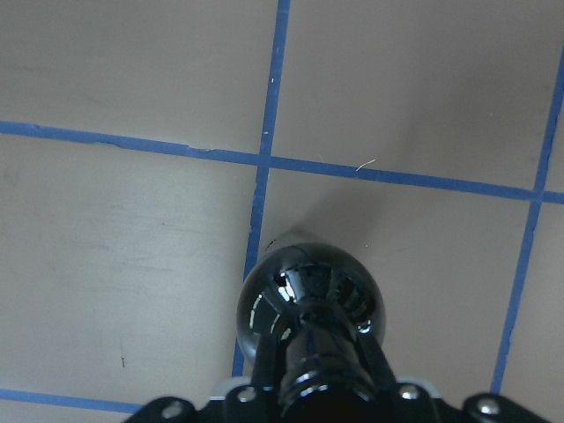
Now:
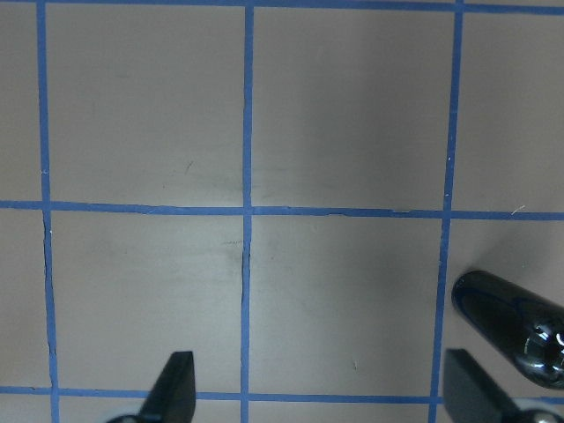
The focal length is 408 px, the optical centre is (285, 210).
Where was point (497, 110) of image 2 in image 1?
[345, 18]
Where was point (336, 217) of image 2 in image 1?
[105, 147]
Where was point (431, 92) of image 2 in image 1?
out of view
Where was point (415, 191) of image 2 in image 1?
[221, 122]
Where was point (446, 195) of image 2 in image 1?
[265, 133]
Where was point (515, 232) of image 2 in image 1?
[359, 196]
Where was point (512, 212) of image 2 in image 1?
[357, 168]
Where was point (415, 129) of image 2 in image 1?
[226, 31]
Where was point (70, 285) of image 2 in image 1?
out of view
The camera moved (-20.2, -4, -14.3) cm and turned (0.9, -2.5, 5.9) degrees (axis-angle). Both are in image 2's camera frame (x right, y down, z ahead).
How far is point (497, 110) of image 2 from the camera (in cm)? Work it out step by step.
In image 1: (345, 18)
Lens distortion: small
With the camera's turn undone = (345, 18) rotated by (-0.9, 2.5, -5.9) degrees = (343, 19)
Shift in x = 343 − 497 = -154 px
Pixels from centre = 343 − 285 = 58 px
Depth = (focal length × move right − pixels from centre × move ahead) ÷ shift = (408 × (-20.2) − 58 × (-14.3)) ÷ (-154) = (-8241.6 − (-829.4)) ÷ (-154) = -7412.2 ÷ (-154) = 48.1 cm
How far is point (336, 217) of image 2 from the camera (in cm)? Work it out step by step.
In image 1: (105, 147)
Lens distortion: small
With the camera's turn undone = (105, 147) rotated by (-0.9, 2.5, -5.9) degrees = (121, 172)
Shift in x = 121 − 336 = -215 px
Pixels from centre = 121 − 285 = -164 px
Depth = (focal length × move right − pixels from centre × move ahead) ÷ shift = (408 × (-20.2) − (-164) × (-14.3)) ÷ (-215) = (-8241.6 − 2345.2) ÷ (-215) = -10586.8 ÷ (-215) = 49.2 cm
